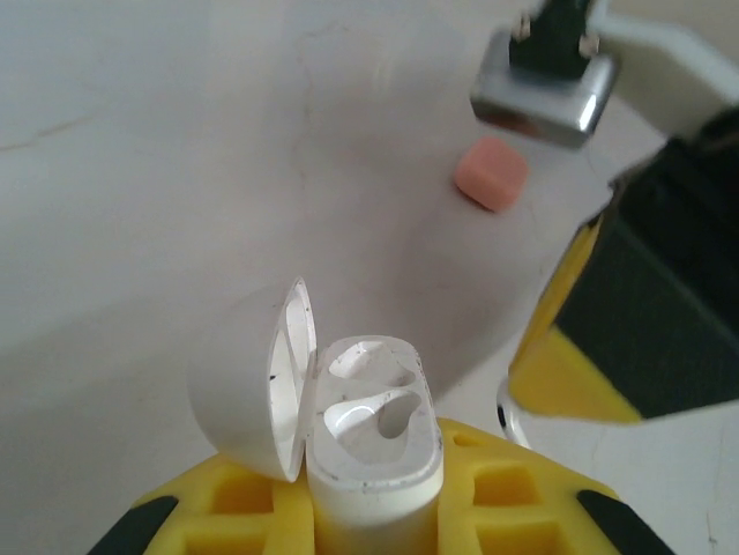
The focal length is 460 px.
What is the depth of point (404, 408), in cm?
7.5
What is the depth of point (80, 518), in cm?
13.2
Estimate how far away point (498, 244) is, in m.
0.281
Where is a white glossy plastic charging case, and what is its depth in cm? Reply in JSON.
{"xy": [270, 401], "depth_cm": 5.7}
